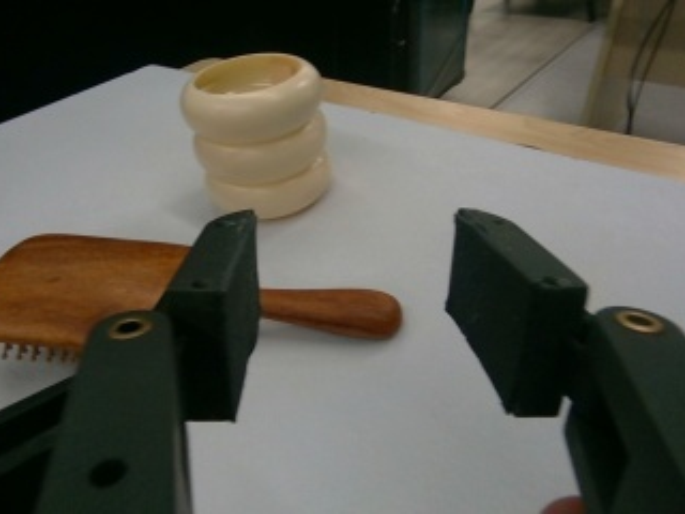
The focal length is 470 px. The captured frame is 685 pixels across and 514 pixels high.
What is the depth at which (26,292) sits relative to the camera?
24.2cm

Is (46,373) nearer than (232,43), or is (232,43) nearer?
(46,373)

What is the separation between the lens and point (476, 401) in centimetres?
23.0

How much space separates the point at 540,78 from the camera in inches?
90.43

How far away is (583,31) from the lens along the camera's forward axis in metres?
2.771

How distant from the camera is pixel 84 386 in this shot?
0.058 meters

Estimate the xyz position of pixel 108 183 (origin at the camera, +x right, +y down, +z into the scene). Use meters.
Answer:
(-0.220, -0.069, 0.426)

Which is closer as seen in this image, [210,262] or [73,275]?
[210,262]

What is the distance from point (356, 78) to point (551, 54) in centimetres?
147.9

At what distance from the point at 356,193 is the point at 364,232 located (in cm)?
5.2

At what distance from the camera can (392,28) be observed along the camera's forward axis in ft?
5.098

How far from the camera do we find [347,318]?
25.8 cm

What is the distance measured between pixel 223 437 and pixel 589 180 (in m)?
0.321

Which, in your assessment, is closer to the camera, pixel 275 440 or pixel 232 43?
pixel 275 440

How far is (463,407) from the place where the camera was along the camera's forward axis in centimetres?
22.8

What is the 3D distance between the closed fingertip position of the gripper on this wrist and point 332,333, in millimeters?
154

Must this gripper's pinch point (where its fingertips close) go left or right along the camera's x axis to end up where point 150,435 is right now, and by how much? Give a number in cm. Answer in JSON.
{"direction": "left", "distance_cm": 2.5}

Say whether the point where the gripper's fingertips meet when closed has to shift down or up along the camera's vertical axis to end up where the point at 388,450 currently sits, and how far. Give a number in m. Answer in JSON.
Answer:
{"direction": "down", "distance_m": 0.083}

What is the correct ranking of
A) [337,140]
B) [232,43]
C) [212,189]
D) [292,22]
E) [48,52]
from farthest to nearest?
1. [292,22]
2. [232,43]
3. [48,52]
4. [337,140]
5. [212,189]

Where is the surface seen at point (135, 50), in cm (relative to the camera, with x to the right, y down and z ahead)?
(-41.0, -41.0, 90.1)

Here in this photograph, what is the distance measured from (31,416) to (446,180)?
353mm

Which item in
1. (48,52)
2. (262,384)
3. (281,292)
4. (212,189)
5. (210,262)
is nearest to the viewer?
(210,262)

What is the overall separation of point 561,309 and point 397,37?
5.593 ft

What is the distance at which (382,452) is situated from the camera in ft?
0.703

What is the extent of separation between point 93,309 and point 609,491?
0.243m

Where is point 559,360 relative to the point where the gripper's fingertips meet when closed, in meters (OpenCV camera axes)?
(0.032, 0.011, -0.034)

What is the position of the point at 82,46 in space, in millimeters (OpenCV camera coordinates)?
(-466, -378, 808)
